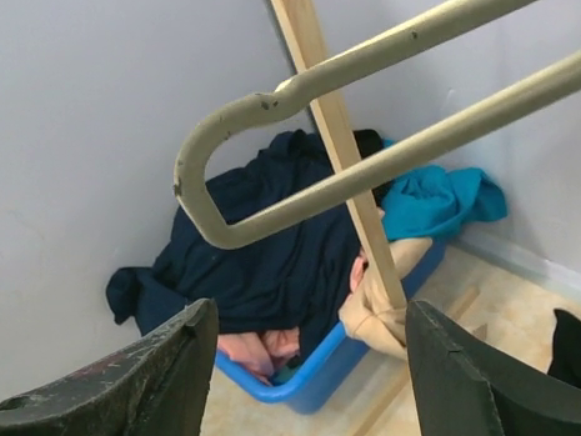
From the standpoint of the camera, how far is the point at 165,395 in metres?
0.098

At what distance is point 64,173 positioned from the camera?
637 millimetres

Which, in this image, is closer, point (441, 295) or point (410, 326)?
point (410, 326)

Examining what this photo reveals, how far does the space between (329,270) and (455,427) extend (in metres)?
0.522

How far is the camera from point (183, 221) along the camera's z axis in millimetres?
722

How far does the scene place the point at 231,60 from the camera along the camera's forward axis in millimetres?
728

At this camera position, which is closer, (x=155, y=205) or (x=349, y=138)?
(x=349, y=138)

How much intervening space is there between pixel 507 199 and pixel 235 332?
1.365ft

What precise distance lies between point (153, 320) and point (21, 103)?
12.09 inches

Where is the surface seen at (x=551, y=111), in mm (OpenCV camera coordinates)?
(290, -118, 527)

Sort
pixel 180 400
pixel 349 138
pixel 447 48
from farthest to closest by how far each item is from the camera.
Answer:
pixel 447 48
pixel 349 138
pixel 180 400

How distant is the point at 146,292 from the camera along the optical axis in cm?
68.5

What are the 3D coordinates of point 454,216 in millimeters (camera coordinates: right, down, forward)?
(207, -2, 607)

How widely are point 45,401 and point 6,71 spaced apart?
1.947 ft

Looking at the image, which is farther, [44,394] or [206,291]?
[206,291]

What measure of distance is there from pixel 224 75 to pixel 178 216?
8.51 inches

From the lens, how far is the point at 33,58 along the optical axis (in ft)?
1.895

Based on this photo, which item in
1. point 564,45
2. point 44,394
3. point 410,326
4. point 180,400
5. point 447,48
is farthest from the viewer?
point 447,48

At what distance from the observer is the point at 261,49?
75.2 cm

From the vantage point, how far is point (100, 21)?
0.608 meters

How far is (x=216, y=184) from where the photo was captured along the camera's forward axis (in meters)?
0.760

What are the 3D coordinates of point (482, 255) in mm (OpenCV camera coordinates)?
(299, 58, 739)

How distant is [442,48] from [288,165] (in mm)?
301
